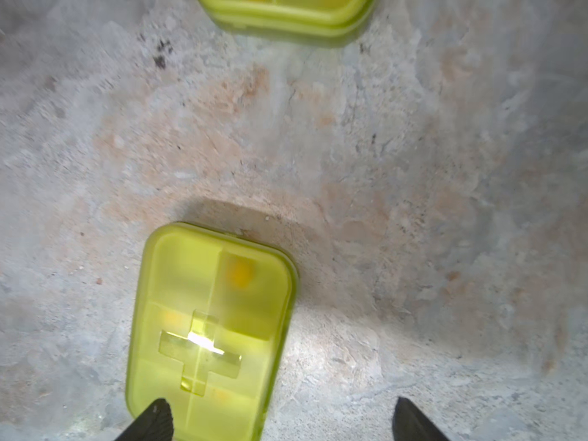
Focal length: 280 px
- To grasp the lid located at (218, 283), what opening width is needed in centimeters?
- 7.1cm
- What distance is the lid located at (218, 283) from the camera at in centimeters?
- 12.7cm
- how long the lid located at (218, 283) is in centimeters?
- 10.0cm
